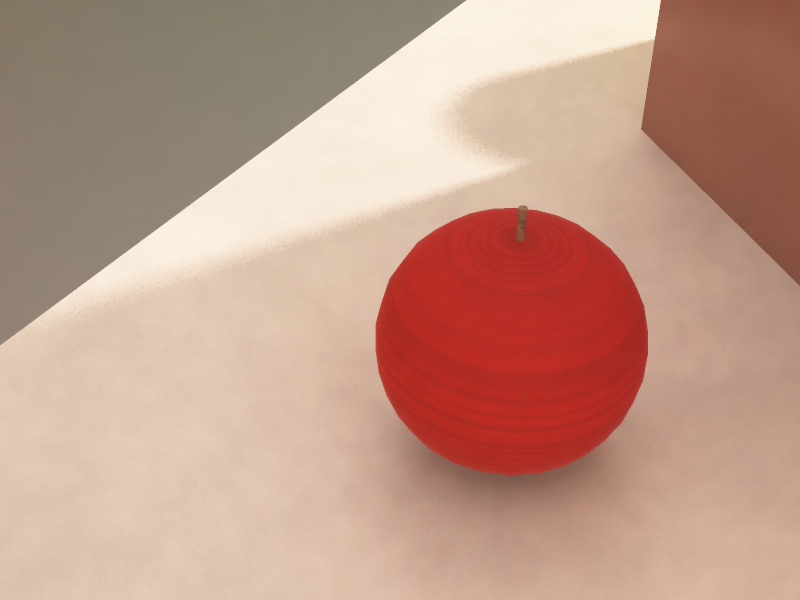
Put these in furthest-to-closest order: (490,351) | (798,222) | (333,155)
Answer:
(333,155) → (798,222) → (490,351)

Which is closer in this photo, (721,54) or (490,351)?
(490,351)

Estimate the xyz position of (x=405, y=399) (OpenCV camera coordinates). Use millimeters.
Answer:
(2, 28, 363)

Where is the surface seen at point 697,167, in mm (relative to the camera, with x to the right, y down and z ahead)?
(117, -52, 513)

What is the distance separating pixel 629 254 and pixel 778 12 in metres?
0.098

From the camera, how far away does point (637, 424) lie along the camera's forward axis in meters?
0.407

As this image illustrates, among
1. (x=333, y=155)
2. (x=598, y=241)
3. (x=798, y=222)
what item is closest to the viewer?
(x=598, y=241)

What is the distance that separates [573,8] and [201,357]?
30.4cm

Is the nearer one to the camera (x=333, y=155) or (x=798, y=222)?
(x=798, y=222)

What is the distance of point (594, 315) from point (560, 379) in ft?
0.065

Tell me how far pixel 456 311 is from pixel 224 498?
0.298ft

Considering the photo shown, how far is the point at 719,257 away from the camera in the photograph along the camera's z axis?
478mm

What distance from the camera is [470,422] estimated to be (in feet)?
1.151

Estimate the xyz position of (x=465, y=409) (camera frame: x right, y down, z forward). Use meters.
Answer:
(0.017, 0.029, 0.349)

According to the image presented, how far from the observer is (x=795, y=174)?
45.4 cm

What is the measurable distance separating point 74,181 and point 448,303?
1865 millimetres

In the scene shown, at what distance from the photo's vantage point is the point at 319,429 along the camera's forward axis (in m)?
0.402

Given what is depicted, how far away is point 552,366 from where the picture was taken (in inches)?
13.51

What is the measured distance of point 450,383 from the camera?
0.348m

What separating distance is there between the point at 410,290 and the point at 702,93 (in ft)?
0.637

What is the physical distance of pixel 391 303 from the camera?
367mm

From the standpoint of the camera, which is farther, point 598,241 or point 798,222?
point 798,222

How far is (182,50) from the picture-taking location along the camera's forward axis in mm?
2488
